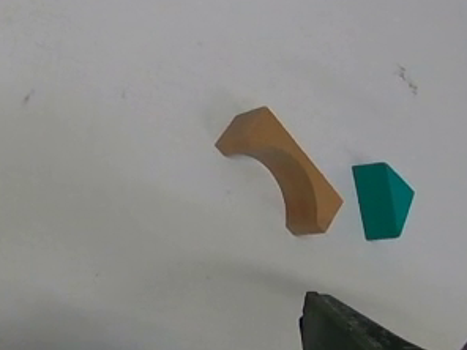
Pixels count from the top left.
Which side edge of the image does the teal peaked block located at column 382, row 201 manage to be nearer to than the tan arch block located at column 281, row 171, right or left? Right.
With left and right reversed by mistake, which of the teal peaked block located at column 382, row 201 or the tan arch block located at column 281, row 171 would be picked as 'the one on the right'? The tan arch block.
